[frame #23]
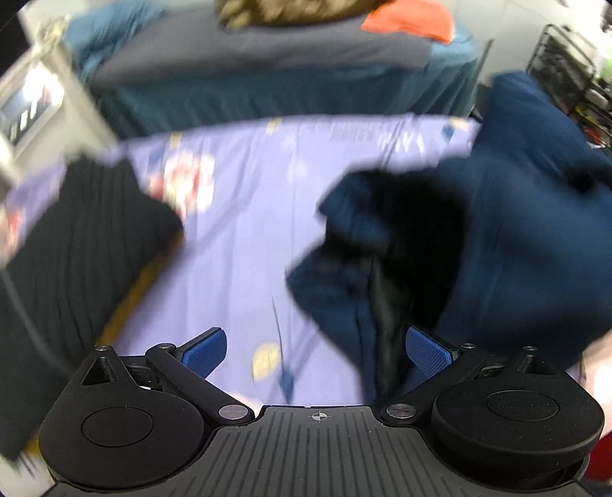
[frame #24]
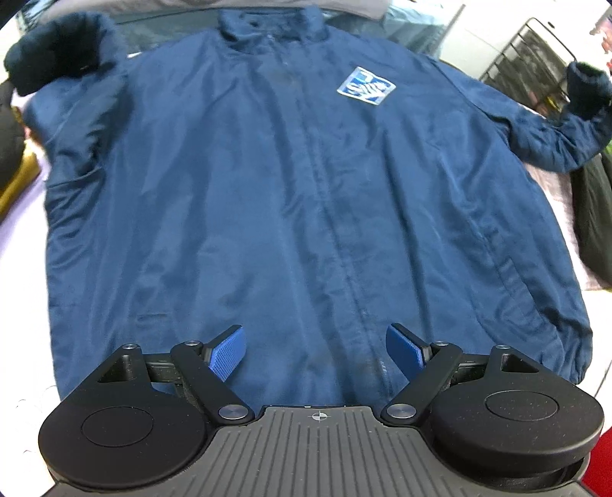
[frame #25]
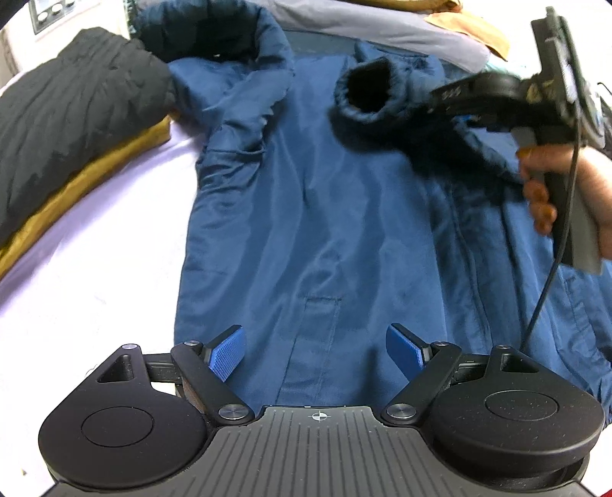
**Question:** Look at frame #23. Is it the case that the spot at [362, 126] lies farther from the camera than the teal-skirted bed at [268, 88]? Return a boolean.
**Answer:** False

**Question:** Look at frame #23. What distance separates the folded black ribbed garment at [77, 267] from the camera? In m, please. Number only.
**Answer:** 0.272

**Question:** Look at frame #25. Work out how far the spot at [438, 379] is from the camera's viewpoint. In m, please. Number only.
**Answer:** 0.076

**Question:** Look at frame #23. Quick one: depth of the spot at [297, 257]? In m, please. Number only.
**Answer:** 0.398

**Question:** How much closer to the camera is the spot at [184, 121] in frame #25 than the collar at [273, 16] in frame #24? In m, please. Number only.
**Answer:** 0.056

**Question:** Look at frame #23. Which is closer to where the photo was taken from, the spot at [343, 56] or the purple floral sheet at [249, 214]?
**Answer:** purple floral sheet at [249, 214]

